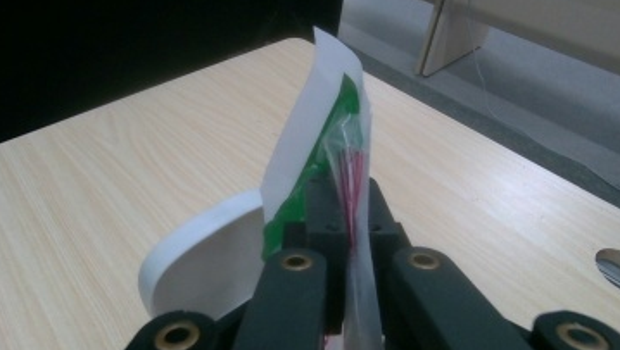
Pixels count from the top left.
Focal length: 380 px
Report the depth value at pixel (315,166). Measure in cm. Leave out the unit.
11.9
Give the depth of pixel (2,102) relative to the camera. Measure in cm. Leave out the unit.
75.4
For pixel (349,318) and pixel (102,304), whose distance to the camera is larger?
pixel (102,304)
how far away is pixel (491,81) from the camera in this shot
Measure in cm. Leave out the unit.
182.6
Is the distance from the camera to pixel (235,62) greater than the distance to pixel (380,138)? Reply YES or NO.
YES
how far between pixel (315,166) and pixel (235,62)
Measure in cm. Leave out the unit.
48.4
